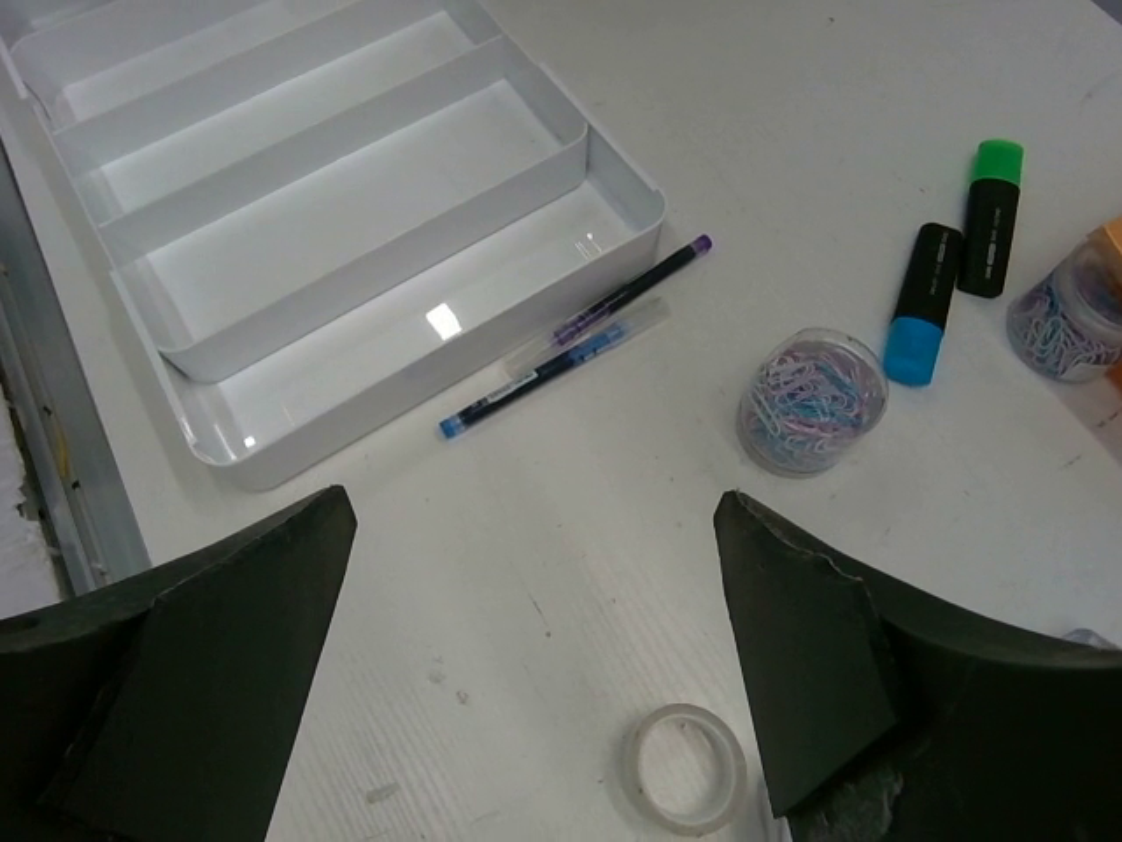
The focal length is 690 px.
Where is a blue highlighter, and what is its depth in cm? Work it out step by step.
Location: (917, 328)
Edge pixels: (900, 299), (948, 310)
Span in pixels = √((948 - 900)² + (310 - 299)²) = 49 px
True span ≈ 2.5 cm
Depth = focal length · true span / span in pixels = 690 · 2.5 / 49 = 35.2 cm
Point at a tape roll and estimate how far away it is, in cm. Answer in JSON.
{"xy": [710, 816], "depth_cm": 28.2}
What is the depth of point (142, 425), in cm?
36.6
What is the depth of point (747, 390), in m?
0.371
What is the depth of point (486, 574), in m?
0.335
